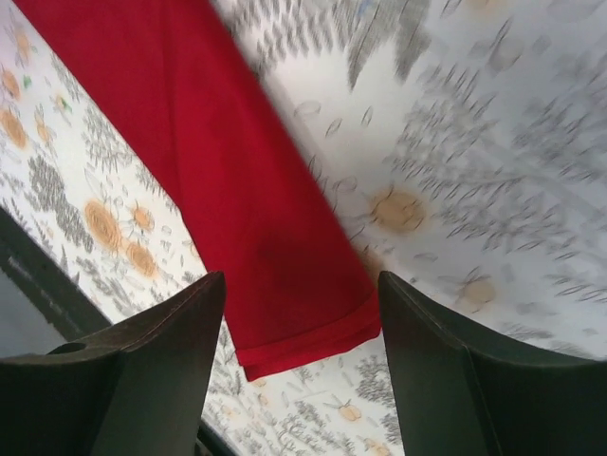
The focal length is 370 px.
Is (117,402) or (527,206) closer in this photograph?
(117,402)

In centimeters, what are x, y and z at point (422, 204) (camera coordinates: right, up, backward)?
(4.6, 1.1, -14.4)

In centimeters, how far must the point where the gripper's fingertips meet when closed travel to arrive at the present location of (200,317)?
4.7

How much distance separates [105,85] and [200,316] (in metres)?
0.152

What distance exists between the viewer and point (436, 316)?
9.6 centimetres

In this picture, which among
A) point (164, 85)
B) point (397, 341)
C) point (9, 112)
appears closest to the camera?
point (397, 341)

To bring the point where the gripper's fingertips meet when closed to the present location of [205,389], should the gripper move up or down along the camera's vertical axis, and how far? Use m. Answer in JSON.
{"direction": "down", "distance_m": 0.033}

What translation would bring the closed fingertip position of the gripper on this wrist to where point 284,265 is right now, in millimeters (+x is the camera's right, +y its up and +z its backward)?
(-8, 4, -23)

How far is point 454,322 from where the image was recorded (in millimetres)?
93

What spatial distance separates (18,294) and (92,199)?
289 millimetres

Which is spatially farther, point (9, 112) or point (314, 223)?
point (9, 112)

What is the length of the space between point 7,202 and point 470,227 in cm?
40.8

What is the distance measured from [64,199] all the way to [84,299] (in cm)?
11.2

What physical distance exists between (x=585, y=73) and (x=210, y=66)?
131 millimetres

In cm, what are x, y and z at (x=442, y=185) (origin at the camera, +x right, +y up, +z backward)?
(5.1, 1.7, -13.7)

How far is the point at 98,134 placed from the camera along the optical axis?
233 mm

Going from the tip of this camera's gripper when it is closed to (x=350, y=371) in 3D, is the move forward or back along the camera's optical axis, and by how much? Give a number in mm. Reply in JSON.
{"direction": "forward", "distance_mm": 56}

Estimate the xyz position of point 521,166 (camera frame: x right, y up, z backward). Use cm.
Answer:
(7.1, 2.1, -12.2)

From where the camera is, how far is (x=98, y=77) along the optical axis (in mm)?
197

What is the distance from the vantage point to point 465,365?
69mm

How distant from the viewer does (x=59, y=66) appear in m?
0.224

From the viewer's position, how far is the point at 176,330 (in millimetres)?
94

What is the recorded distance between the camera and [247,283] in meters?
0.184

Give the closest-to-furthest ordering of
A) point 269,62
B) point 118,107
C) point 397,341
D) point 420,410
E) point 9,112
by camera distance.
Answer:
1. point 420,410
2. point 397,341
3. point 269,62
4. point 118,107
5. point 9,112

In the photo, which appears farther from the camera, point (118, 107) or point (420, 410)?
point (118, 107)

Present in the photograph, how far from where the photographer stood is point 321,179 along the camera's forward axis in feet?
0.534

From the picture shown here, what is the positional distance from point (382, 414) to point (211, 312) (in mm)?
131
